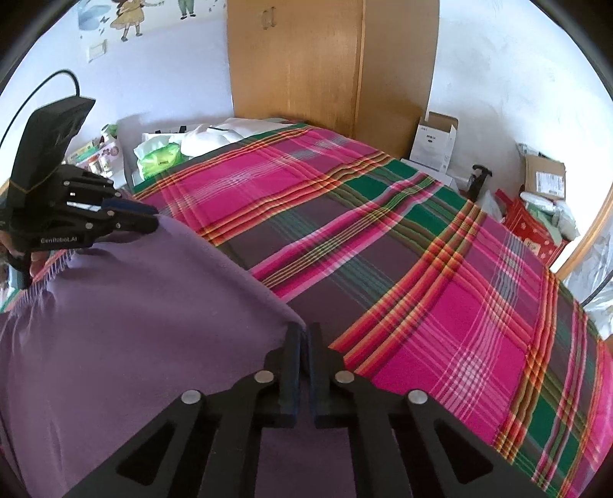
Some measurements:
the spot at 429,232 distance to camera (meters): 0.188
purple garment visible: yes
the bed near 422,268 distance from viewpoint (meters): 0.162
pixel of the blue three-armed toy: blue three-armed toy not visible
estimated 3D distance, the spot at 143,410 to the spot at 193,351 (meters): 0.049
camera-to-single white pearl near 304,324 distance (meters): not in the image
